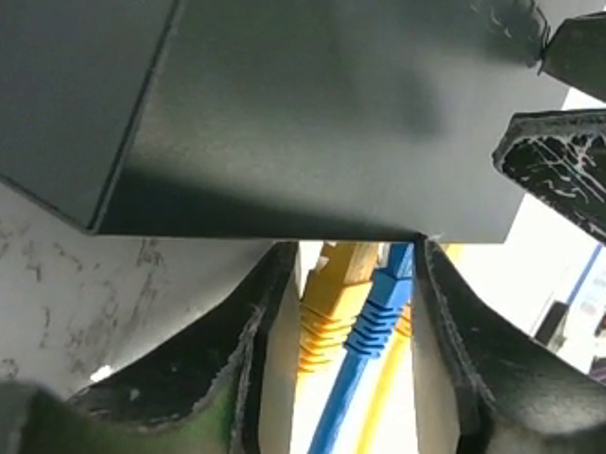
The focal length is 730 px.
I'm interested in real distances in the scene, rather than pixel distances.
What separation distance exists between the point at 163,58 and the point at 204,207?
20mm

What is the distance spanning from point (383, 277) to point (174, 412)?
10.6 centimetres

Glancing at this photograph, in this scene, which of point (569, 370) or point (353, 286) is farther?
point (353, 286)

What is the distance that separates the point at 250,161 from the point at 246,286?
0.034 metres

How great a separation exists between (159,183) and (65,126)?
1.0cm

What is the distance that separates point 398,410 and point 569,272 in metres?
0.287

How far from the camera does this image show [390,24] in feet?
0.327

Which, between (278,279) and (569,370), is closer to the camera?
(569,370)

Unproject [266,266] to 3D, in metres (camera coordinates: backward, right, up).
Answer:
(-0.124, -0.006, -0.006)

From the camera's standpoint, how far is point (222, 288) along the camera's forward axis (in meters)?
0.143

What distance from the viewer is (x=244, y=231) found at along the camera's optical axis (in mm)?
90

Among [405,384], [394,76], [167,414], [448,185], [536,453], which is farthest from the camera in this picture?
[405,384]

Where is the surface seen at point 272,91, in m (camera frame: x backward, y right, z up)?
(-0.083, -0.003, 0.016)

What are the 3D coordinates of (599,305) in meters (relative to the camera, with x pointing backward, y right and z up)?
(-0.736, 0.307, -0.081)

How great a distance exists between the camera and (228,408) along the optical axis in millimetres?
70

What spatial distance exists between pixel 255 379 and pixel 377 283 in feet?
0.290

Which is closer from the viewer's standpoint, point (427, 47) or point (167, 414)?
point (167, 414)

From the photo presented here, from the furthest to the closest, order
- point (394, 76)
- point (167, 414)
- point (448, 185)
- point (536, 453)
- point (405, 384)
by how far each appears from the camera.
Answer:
point (405, 384), point (448, 185), point (394, 76), point (167, 414), point (536, 453)

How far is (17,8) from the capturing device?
0.074m

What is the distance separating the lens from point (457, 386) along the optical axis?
77 mm

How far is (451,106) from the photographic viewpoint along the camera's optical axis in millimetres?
131

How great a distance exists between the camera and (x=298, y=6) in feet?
0.263

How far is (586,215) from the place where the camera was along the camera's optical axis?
13.6 cm
